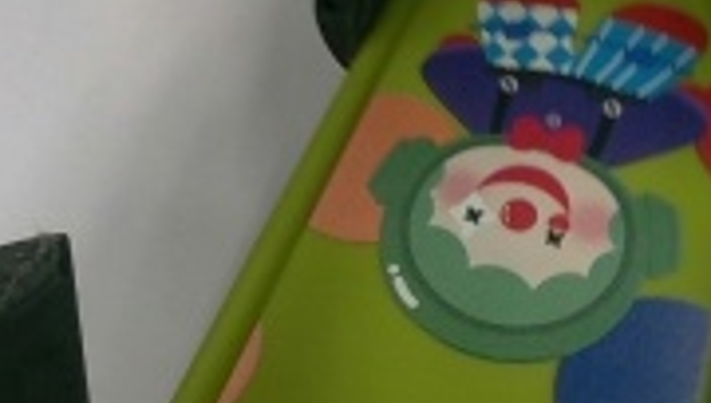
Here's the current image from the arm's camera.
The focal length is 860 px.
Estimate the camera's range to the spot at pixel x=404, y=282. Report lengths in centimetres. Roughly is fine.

13 centimetres.

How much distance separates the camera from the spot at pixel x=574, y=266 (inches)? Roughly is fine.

5 inches.

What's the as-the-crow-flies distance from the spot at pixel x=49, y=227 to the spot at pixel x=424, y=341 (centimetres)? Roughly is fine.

14 centimetres.

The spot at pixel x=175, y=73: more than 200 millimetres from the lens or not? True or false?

True.

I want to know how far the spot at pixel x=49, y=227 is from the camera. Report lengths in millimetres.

226 millimetres.

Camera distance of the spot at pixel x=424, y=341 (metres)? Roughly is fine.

0.12 metres.

